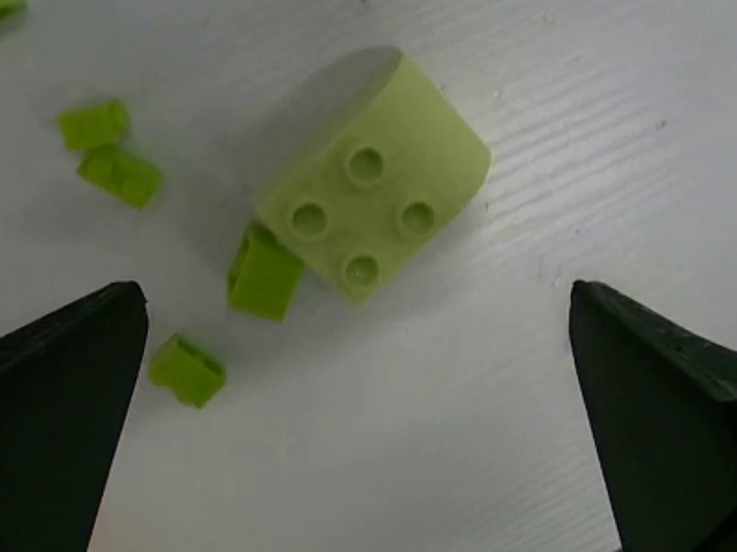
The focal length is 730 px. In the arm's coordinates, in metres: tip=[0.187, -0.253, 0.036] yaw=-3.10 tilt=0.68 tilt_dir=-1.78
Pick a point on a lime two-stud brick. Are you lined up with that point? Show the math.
Lime two-stud brick: at (183, 366)
Spot straight below the gripper: (347, 289)
Gap right in the picture ≈ -0.036 m
Gap up in the picture ≈ -0.023 m
Picture right, in the arm's axes = (cos(yaw), sin(yaw)) = (cos(-3.10), sin(-3.10)) = (-0.999, -0.042)
Picture up, in the arm's axes = (-sin(yaw), cos(yaw)) = (0.042, -0.999)
Move = gap right · picture right + gap up · picture up = -0.036 · (-0.999, -0.042) + (-0.023) · (0.042, -0.999) = (0.035, 0.024) m
New position = tip + move = (0.187, -0.253) + (0.035, 0.024) = (0.222, -0.229) m
Length of the move = √(0.035² + 0.024²) = 0.042 m
Lined up (within 0.02 m)? 0.042 ≥ 0.02, so no
